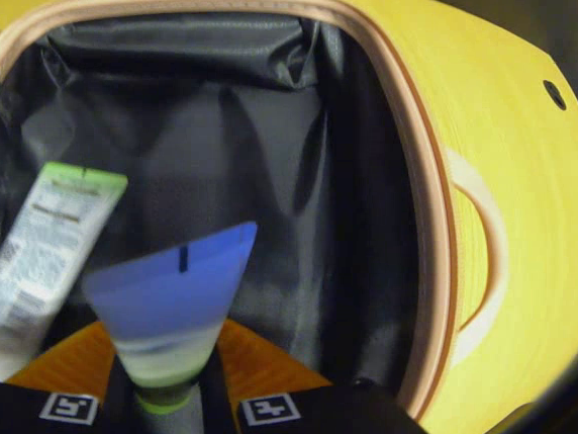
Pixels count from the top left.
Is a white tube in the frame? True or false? True.
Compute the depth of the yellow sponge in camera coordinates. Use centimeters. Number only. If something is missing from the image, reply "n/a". n/a
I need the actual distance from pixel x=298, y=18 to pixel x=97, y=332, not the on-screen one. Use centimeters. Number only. 21.1
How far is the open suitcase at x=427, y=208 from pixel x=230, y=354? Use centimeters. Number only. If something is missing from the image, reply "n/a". 10.2
